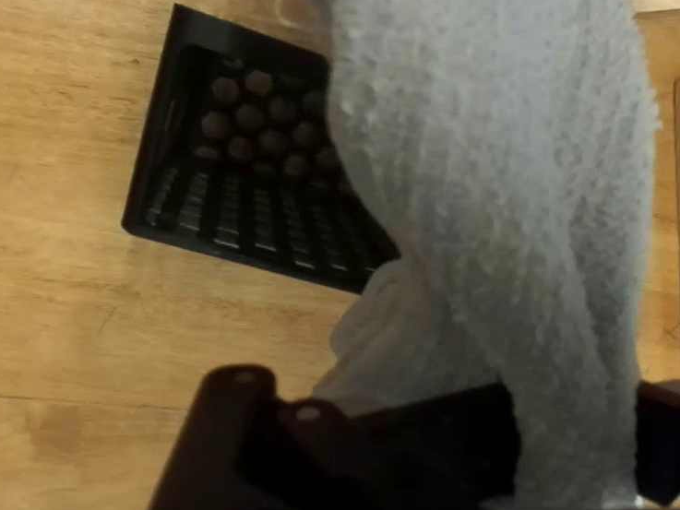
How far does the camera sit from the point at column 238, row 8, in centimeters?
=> approximately 34.5 centimeters
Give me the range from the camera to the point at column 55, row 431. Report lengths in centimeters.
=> approximately 40.2 centimeters
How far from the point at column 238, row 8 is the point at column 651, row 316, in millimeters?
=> approximately 317 millimeters
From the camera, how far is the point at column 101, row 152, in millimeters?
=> approximately 358 millimeters
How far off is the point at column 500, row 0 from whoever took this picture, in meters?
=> approximately 0.123 meters
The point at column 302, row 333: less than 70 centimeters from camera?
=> yes
